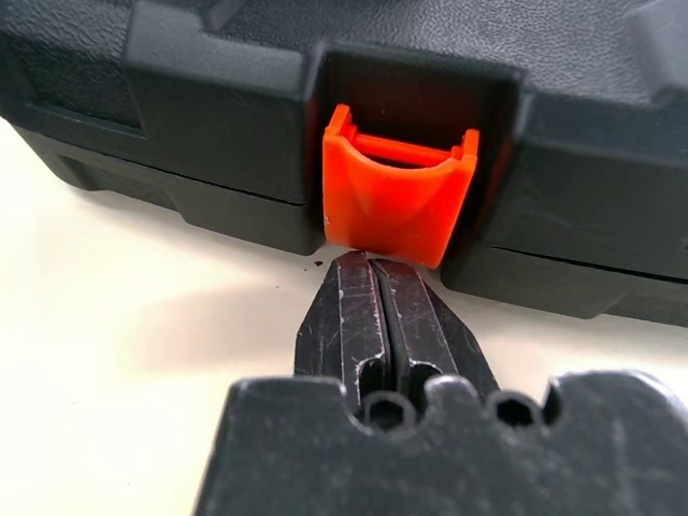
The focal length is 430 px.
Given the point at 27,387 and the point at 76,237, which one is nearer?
the point at 27,387

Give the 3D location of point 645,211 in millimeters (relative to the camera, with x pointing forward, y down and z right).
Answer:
(66, -7, 47)

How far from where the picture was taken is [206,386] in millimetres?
98

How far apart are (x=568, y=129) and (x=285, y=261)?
0.240ft

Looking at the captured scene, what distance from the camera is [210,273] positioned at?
11.2 cm

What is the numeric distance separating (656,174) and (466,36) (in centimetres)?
3.5

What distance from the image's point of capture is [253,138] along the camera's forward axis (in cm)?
7.3

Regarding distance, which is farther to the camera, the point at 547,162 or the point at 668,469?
the point at 547,162

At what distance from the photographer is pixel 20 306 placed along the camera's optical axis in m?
0.11

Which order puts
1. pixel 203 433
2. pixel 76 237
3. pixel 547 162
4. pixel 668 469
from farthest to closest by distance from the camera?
pixel 76 237, pixel 203 433, pixel 547 162, pixel 668 469

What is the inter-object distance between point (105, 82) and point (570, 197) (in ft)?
0.27

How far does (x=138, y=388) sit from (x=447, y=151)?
0.09 metres

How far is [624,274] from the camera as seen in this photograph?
0.08m

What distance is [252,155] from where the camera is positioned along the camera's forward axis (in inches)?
3.01

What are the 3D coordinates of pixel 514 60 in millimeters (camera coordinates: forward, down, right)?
(64, -29, 26)

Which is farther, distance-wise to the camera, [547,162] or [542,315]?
[542,315]

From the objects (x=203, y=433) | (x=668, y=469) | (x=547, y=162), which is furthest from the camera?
(x=203, y=433)

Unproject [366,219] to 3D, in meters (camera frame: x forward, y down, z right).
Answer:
(0.078, -0.006, 0.005)

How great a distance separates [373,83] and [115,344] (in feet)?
0.28

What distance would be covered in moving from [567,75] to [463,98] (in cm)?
1.5

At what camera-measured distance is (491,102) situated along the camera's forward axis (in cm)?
6.6

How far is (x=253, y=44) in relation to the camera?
0.216 feet

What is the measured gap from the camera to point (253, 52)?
0.215 ft
